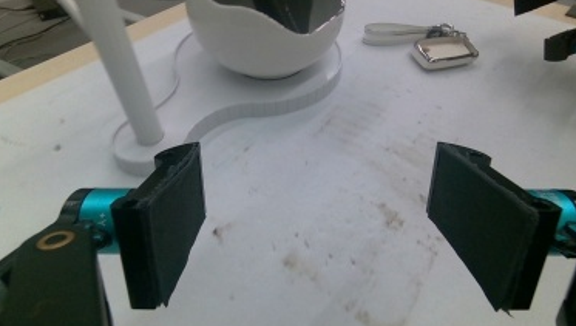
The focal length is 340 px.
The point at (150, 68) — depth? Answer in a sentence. It's roughly 33 cm from the lens.
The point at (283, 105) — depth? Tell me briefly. Roughly 29 cm.
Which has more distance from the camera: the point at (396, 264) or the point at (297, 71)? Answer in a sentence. The point at (297, 71) is further away.
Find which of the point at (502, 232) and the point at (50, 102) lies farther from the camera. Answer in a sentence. That's the point at (50, 102).
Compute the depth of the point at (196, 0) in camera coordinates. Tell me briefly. Around 25 cm.
